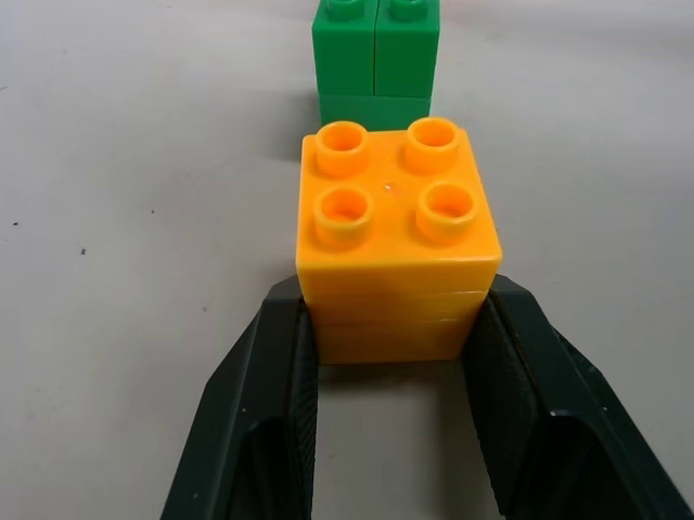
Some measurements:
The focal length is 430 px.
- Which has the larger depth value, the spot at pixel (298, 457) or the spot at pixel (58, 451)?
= spot at pixel (58, 451)
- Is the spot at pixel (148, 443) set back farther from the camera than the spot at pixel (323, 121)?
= No
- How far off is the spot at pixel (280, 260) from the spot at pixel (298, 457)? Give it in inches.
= 2.2
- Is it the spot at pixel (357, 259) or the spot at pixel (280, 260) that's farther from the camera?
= spot at pixel (280, 260)
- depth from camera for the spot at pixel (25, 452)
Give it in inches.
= 3.5
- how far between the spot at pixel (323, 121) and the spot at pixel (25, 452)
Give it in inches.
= 4.3
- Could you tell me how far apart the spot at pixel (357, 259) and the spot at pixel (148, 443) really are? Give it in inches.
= 2.4
